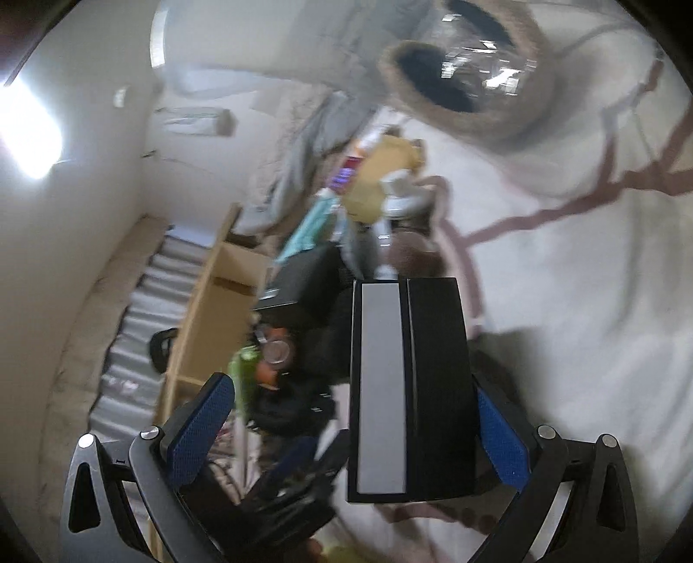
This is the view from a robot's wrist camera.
(1) Next: the spot at <514, 225> or the spot at <403, 305>, which is closer to the camera?
A: the spot at <514, 225>
B: the spot at <403, 305>
Solution: B: the spot at <403, 305>
(2) Camera distance of the spot at <532, 280>?
A: 12.1 cm
B: 6.5 cm
Solution: A: 12.1 cm
(3) From this vantage point, how far off is the spot at <425, 103>?
A: 8.8 cm
B: 16.6 cm
Solution: B: 16.6 cm
(4) How far is the spot at <172, 198> from where the picture was taken?
A: 17.6 cm
B: 33.7 cm
C: 123.3 cm
D: 64.5 cm
Solution: C: 123.3 cm
(5) Work out how far the spot at <253, 189> is from the camera's viewpoint.
A: 52.0 cm
B: 92.1 cm
C: 163.1 cm
Solution: B: 92.1 cm
